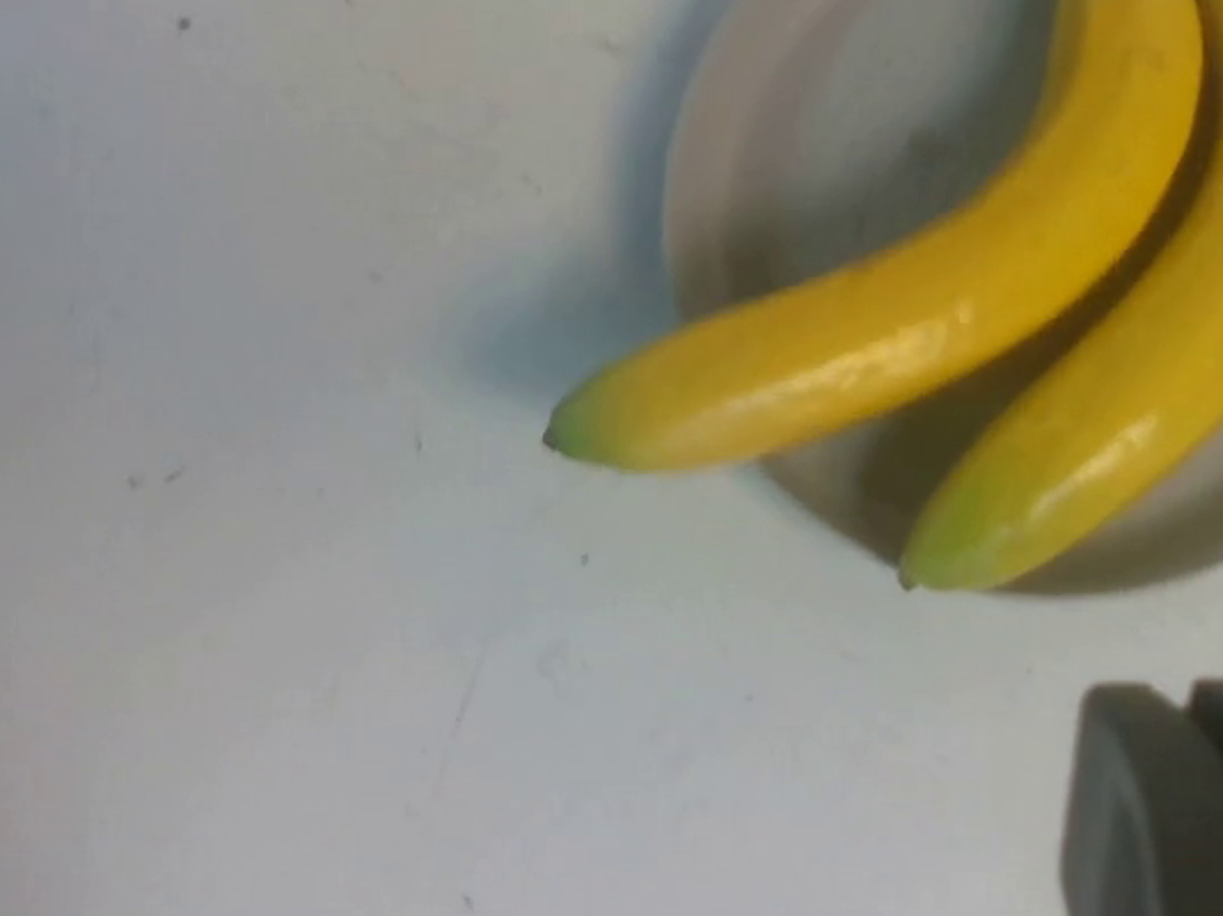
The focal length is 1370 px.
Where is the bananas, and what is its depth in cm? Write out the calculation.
Pixel: (958, 301)
Edge pixels: (687, 468), (1197, 18)
Apparent size = √((1197 − 687)² + (468 − 18)²) = 680 px
True size ≈ 14.8 cm
Depth = focal length × true size ÷ apparent size = 1370 × 14.8 ÷ 680 = 29.8 cm
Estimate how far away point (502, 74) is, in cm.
37.1
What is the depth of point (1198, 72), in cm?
30.4
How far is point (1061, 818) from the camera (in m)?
0.353
